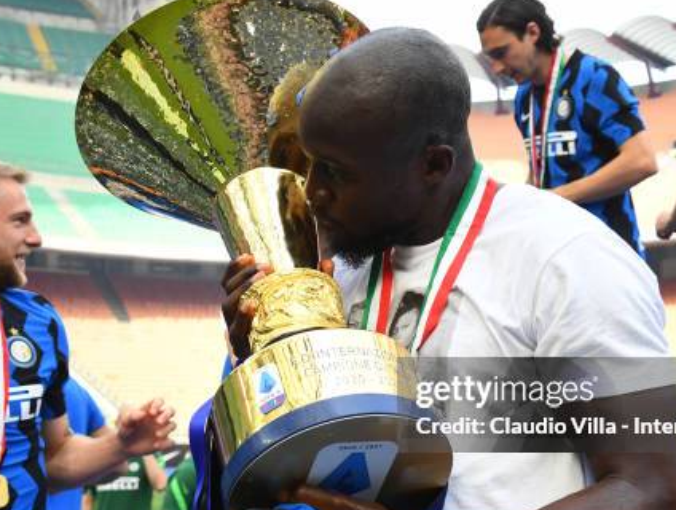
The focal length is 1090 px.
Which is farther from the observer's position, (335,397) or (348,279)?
(348,279)

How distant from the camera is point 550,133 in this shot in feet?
12.7

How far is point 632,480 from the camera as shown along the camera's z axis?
1187 mm

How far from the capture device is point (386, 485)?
1.15 metres

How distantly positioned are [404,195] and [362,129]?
4.3 inches

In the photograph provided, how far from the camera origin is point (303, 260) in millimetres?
1437

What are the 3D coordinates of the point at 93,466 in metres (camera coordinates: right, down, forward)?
(-0.74, 0.64, 3.29)

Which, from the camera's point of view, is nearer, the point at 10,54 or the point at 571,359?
the point at 571,359

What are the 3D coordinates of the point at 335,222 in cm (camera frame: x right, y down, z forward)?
(0, -4, 134)

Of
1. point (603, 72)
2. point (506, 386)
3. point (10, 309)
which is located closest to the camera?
point (506, 386)

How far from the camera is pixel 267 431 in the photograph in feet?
3.57

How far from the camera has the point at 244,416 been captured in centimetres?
113

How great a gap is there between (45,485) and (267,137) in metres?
1.75

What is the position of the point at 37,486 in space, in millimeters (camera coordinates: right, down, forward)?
(-847, 654, 3047)

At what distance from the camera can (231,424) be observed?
3.78 feet

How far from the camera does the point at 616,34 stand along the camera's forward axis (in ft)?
79.8

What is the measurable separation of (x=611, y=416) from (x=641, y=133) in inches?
107

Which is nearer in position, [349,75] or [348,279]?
[349,75]

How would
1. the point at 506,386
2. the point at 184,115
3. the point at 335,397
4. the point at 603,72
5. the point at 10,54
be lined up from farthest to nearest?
the point at 10,54, the point at 603,72, the point at 184,115, the point at 506,386, the point at 335,397

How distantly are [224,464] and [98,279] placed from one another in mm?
24225

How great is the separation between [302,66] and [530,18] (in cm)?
221

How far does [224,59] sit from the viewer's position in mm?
1805

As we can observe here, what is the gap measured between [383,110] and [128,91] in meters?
0.72
